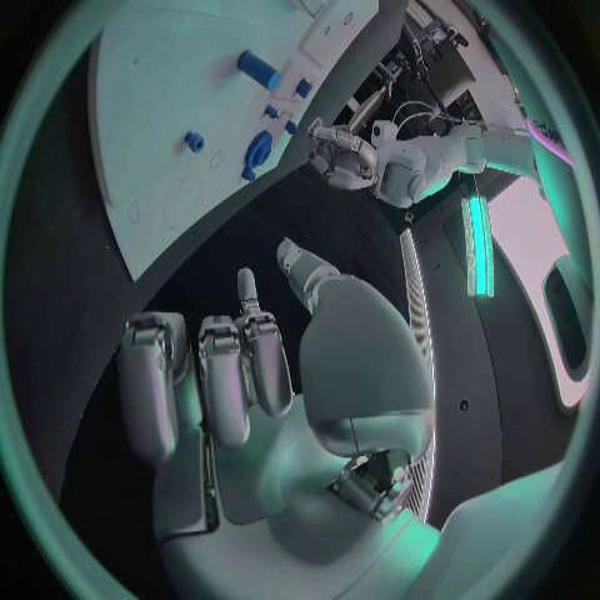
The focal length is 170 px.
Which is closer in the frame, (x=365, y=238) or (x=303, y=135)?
(x=303, y=135)

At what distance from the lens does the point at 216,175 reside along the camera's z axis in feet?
0.66

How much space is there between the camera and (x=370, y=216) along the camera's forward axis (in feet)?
6.13

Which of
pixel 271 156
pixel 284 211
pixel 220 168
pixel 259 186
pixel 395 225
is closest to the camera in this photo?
pixel 220 168

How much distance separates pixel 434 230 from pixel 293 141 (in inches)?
97.45

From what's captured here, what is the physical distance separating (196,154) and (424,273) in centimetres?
231.6

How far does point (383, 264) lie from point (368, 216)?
0.51 meters

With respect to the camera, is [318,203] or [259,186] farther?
[318,203]

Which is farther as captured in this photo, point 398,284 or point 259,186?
point 398,284

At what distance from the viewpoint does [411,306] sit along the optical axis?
1.67 meters

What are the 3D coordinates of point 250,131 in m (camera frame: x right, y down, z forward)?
(-0.066, -0.197, 0.194)

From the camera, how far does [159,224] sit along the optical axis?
5.84 inches

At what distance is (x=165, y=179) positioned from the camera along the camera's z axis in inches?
4.59

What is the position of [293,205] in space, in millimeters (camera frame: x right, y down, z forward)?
(-17, -561, 1179)

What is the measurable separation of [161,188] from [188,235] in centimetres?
13.2

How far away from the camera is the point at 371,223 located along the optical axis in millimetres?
1827

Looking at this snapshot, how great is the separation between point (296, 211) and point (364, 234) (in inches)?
33.64

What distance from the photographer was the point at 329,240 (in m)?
1.29

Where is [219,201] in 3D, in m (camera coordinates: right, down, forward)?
(-0.134, -0.137, 0.259)

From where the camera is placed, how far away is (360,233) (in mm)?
1604

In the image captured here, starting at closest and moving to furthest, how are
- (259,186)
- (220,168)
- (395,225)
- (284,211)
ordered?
(220,168), (259,186), (284,211), (395,225)

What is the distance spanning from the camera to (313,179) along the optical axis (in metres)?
1.43

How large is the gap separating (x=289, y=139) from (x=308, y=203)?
1009mm
